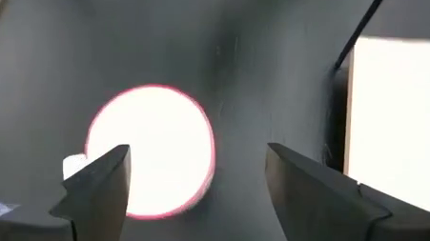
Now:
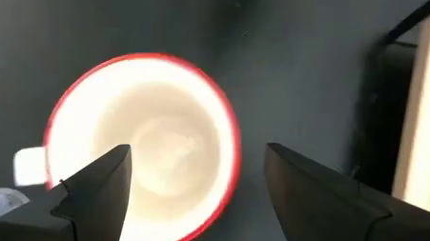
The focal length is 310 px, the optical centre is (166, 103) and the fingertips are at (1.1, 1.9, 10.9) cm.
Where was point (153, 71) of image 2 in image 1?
[158, 100]
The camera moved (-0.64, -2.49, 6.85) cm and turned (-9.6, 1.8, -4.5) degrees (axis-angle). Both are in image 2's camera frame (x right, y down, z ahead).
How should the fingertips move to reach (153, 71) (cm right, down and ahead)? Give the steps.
Match in image 1: (158, 100)
Lens distortion: small
With the camera's turn undone = (158, 100) rotated by (9.6, -1.8, 4.5) degrees = (150, 46)
Parallax in y = 46 − 71 = -25 px
Pixels from centre = 46 − 103 = -57 px
Depth = (focal length × move down − pixels from centre × move ahead) ÷ parallax = (310 × (-2.49) − (-57) × 6.85) ÷ (-25) = (-771.9 − (-390.45)) ÷ (-25) = -381.45 ÷ (-25) = 15.3 cm
Right of the camera = (x − centre x) × depth ÷ focal length = (153 − 166) × 15.3 ÷ 310 = -0.6 cm
Down from the camera = (y − centre y) × depth ÷ focal length = (71 − 103) × 15.3 ÷ 310 = -1.6 cm
Offset = (right, down, depth) − fingertips = (-0.6, -1.6, 15.3) − (1.1, 1.9, 10.9) = (-1.7, -3.5, 4.4) cm
Would the fingertips close on that exact spot? no
